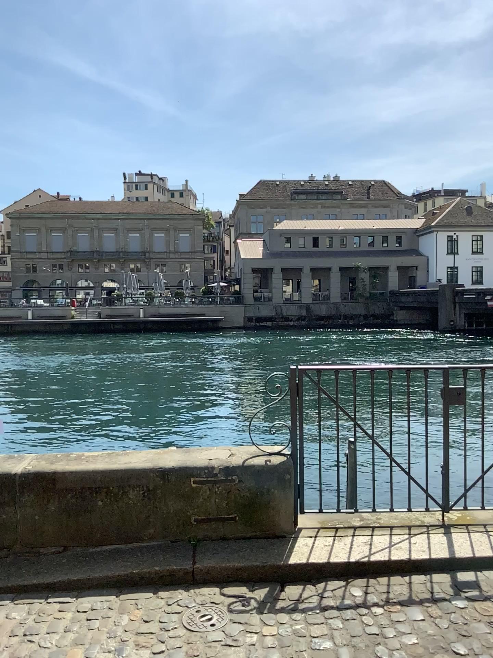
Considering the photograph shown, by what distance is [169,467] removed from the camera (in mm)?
3418

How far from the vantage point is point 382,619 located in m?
2.60

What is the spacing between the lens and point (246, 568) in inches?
121

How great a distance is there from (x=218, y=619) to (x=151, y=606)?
0.38 m

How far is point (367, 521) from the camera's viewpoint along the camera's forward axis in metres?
3.60

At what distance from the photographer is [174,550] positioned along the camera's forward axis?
10.8ft

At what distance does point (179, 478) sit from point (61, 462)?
740 mm

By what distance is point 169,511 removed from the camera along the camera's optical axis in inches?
134

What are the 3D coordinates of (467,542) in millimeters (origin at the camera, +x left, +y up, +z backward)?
(-1294, -1266, -3219)

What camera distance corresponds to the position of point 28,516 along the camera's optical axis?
335 cm

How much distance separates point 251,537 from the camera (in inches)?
134

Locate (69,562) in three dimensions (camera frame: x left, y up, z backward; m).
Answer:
(1.04, -1.38, -3.20)

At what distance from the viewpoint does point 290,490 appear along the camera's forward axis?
3.47 meters

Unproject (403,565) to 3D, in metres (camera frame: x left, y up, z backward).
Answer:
(-0.87, -1.33, -3.06)
